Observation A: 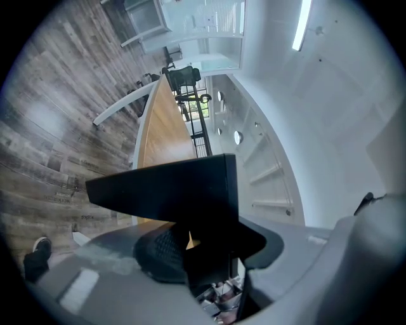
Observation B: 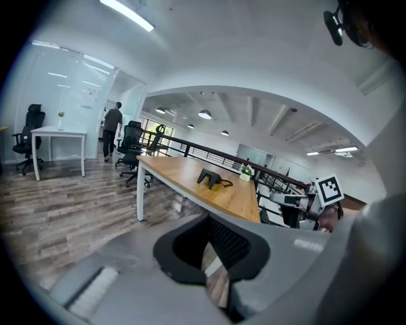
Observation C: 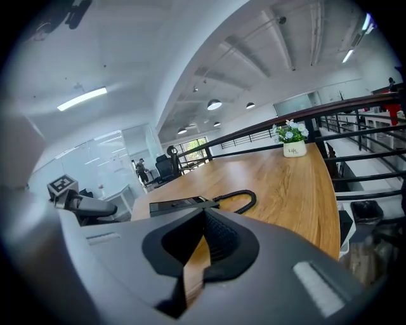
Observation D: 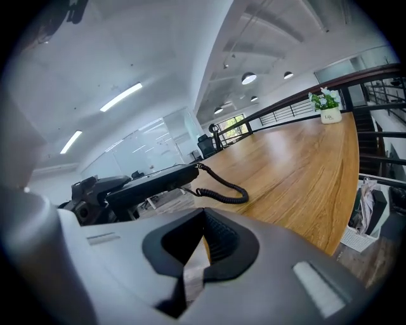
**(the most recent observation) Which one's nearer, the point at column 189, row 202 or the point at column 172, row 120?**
the point at column 189, row 202

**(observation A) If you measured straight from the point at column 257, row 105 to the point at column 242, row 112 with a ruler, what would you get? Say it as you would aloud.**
three hundred forty-two centimetres

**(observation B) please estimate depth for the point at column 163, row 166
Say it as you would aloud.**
seventy-three centimetres

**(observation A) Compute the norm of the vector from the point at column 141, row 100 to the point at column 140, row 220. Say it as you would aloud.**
one hundred eighty-three centimetres

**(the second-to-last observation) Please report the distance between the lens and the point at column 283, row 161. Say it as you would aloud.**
forty-two centimetres

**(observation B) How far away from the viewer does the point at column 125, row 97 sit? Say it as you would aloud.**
two hundred two centimetres

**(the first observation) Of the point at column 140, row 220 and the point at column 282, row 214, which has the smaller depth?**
the point at column 140, row 220

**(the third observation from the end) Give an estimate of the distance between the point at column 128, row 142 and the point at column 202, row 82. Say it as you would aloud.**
two hundred thirty-one centimetres

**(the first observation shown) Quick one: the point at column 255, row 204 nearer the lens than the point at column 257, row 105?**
no

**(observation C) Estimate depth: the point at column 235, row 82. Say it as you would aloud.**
three hundred seventy centimetres

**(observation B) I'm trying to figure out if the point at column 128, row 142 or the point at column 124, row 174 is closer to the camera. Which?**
the point at column 124, row 174

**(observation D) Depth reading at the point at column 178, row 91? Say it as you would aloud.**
two hundred eighty-seven centimetres

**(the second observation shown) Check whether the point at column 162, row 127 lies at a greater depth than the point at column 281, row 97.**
yes

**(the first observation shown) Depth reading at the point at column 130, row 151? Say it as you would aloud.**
one hundred centimetres

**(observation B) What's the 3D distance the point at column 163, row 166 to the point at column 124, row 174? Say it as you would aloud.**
one hundred sixty-one centimetres

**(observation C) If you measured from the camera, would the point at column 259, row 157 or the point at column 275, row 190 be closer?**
the point at column 275, row 190

